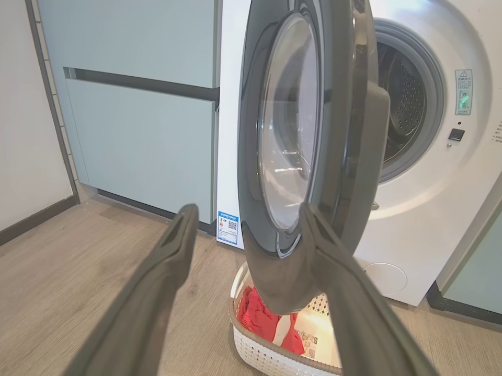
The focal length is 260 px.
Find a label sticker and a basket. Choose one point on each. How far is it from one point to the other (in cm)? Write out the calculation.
Label sticker: at (463, 74), depth ~ 43.5 cm
Basket: at (263, 354), depth ~ 45.1 cm
Difference across the image ~ 60.3 cm
Depth difference = 45.1 - 43.5 = 1.6 cm
Total distance = sqrt(difference across the image**2 + depth difference**2) = sqrt(60.3**2 + 1.6**2) = 60.3 cm
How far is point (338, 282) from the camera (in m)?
0.07
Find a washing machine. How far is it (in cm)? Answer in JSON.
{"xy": [470, 54], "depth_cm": 41.7}
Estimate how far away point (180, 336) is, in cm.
57.2
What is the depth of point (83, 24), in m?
0.64
